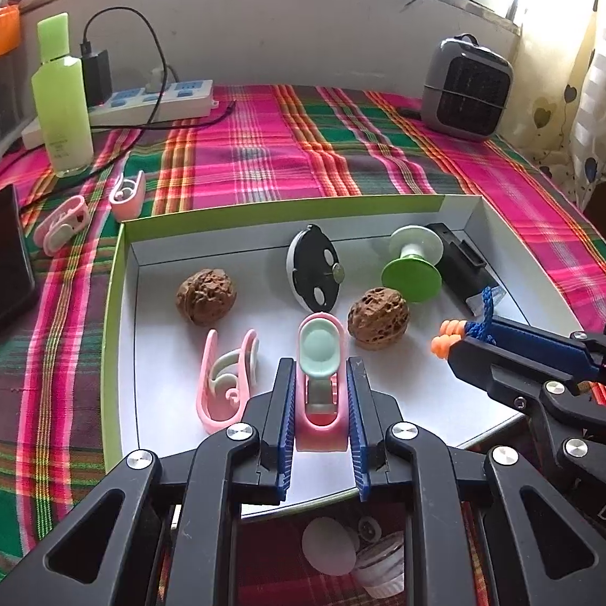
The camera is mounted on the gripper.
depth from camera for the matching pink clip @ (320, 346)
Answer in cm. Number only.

11.4

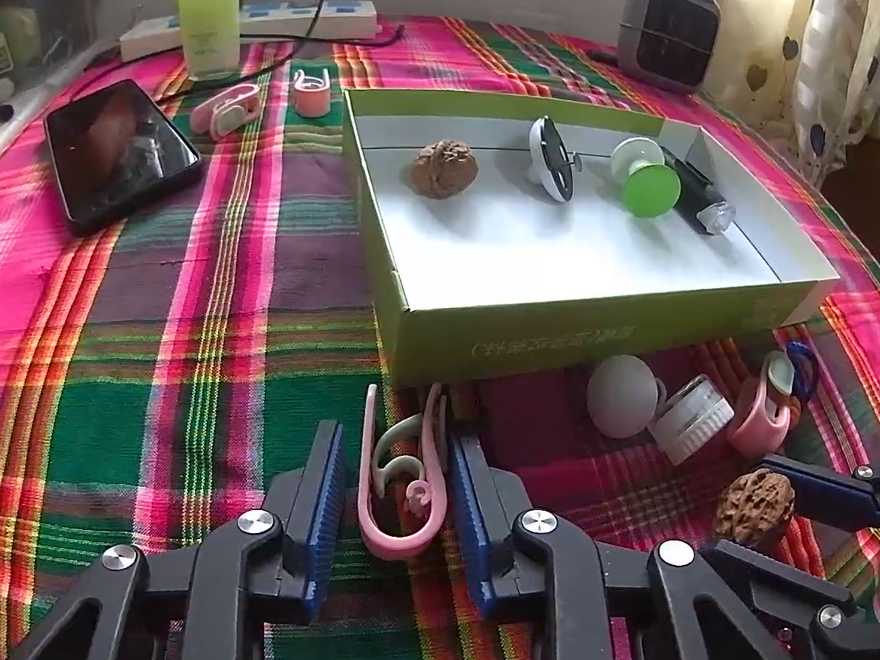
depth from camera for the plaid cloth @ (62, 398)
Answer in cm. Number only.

12.5

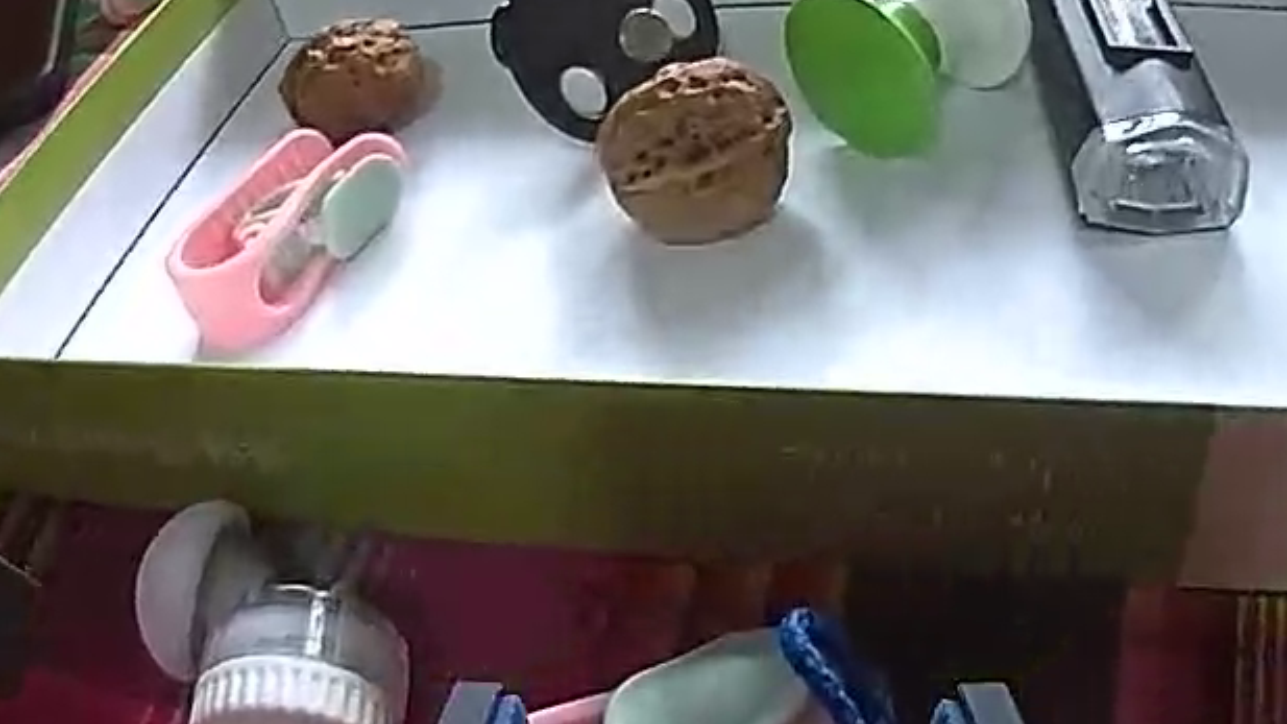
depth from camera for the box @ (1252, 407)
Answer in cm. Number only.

13.1

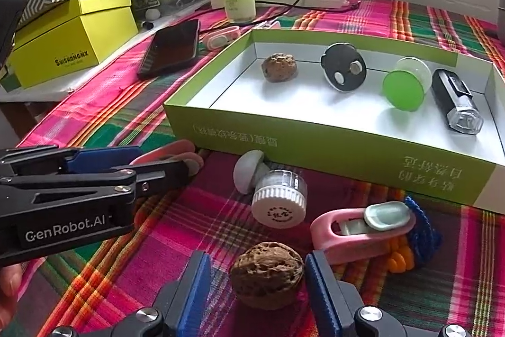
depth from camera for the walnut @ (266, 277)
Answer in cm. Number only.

10.9

